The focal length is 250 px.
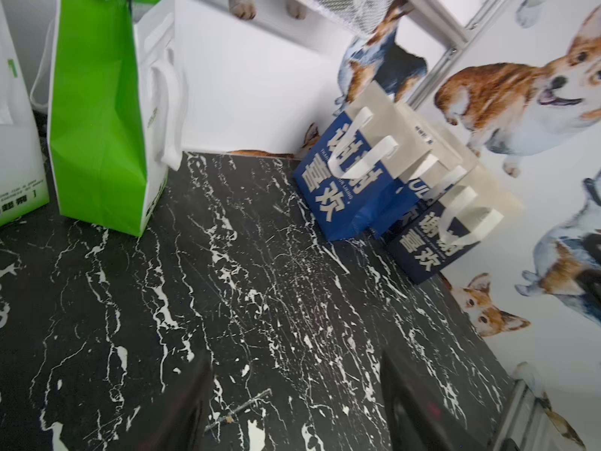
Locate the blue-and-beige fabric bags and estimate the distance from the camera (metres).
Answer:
[351, 195], 0.518 metres

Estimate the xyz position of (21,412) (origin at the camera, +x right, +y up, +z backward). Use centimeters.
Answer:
(-25.4, -16.0, -23.0)

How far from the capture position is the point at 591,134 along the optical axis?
0.541m

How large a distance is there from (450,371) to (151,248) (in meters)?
0.626

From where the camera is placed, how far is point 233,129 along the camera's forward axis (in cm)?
55.7

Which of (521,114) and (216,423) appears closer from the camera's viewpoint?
(216,423)

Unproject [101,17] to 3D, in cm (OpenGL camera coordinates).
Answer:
(-15.9, 15.6, -19.7)

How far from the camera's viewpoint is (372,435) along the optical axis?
0.063 m

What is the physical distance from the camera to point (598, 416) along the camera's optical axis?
0.570 meters

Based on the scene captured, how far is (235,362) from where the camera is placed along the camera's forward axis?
34.1 centimetres

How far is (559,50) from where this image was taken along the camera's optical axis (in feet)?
1.852

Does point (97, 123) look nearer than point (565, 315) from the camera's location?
Yes

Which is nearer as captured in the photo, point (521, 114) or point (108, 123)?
point (108, 123)

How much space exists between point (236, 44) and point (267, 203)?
0.901ft

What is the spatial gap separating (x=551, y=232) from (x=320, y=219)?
0.552m

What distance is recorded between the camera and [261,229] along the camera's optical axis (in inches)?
19.48

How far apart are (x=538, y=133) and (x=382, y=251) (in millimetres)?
451

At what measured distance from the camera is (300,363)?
1.267ft
